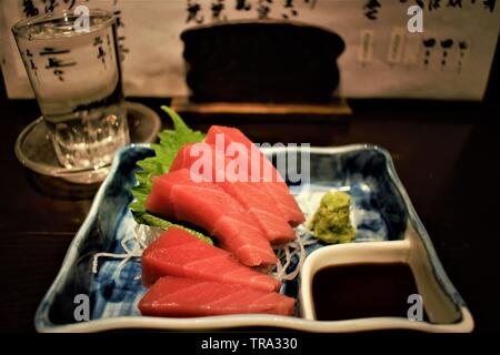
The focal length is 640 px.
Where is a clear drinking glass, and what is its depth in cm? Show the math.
Pixel: (77, 83)
Edges: (58, 12), (98, 168)
Apparent span = sqrt((98 - 58)^2 + (168 - 12)^2) = 161 px
Actual span: about 9.0 cm
Distance = focal length * actual span / apparent span = 640 * 9.0 / 161 = 35.8 cm
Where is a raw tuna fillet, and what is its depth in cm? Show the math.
Pixel: (209, 298)
Edges: (142, 297), (293, 302)
Apparent span = sqrt((293 - 142)^2 + (302 - 297)^2) = 151 px
Actual span: about 6.3 cm
Distance = focal length * actual span / apparent span = 640 * 6.3 / 151 = 26.7 cm
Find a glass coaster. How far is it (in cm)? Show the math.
Pixel: (48, 159)
Edges: (20, 161), (160, 125)
Apparent span = sqrt((160 - 20)^2 + (161 - 125)^2) = 145 px
Actual span: about 8.9 cm
Distance = focal length * actual span / apparent span = 640 * 8.9 / 145 = 39.3 cm
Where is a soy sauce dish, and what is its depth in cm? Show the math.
Pixel: (380, 287)
Edges: (302, 279), (462, 301)
Apparent span = sqrt((462 - 302)^2 + (301 - 279)^2) = 162 px
Actual span: about 7.3 cm
Distance = focal length * actual span / apparent span = 640 * 7.3 / 162 = 28.8 cm
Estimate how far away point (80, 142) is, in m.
0.372
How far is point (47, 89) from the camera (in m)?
0.352
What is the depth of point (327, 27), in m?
0.416
